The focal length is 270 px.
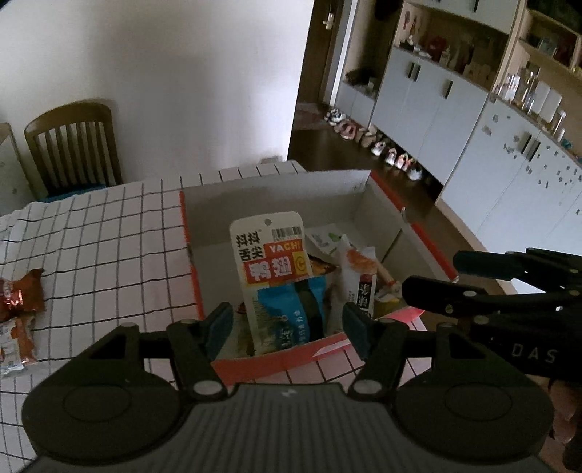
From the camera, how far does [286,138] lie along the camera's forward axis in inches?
49.17

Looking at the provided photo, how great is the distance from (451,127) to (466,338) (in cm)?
197.7

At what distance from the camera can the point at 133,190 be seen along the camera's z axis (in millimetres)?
443

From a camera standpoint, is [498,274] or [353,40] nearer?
[498,274]

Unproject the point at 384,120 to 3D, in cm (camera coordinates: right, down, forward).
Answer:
(84.3, -107.5, 209.8)

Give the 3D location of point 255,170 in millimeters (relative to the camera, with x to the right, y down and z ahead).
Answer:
(-62, -147, 525)

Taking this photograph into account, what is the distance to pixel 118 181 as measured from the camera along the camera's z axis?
0.899 m

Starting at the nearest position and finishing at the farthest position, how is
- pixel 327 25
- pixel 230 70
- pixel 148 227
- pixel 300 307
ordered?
pixel 300 307 → pixel 148 227 → pixel 230 70 → pixel 327 25

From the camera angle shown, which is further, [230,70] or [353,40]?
[353,40]

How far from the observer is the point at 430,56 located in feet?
5.228

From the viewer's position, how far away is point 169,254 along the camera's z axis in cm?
36.8

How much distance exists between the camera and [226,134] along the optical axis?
1.111m

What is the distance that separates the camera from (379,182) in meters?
0.380

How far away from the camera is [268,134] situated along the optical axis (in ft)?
3.915

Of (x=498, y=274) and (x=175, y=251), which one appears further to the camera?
(x=175, y=251)

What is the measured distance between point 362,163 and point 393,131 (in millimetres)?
410

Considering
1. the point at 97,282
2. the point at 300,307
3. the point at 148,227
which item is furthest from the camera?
the point at 148,227

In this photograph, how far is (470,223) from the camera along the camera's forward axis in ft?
5.161

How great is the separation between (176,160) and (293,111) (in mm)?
566

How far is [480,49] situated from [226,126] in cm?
194.6

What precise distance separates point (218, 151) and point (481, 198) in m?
1.617

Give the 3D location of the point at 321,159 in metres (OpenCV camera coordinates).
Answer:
(0.263, -0.660, 2.040)

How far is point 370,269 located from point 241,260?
14.5 cm
